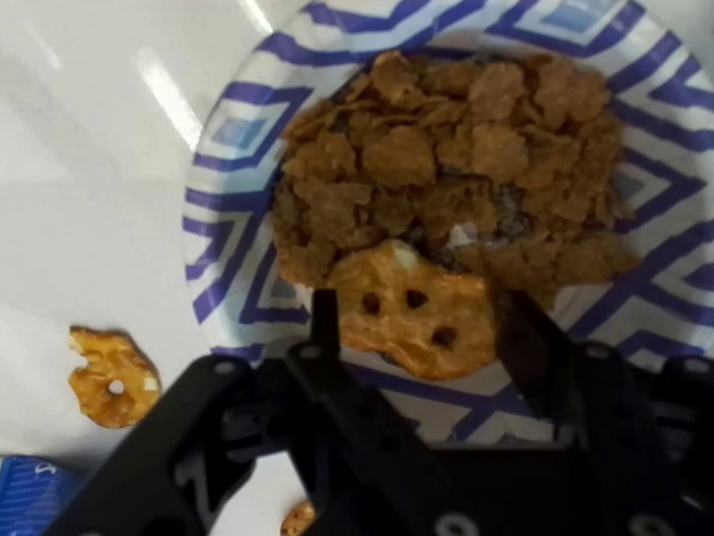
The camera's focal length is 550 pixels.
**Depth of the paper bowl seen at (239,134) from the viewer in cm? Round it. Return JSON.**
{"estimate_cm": 14}

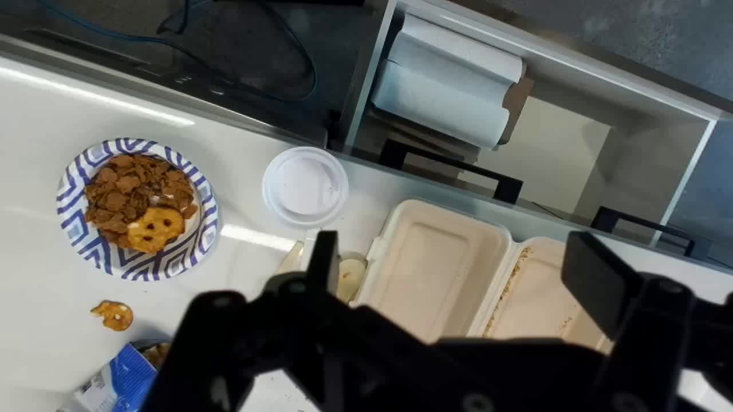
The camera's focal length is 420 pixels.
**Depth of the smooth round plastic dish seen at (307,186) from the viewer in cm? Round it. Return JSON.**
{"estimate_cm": 47}

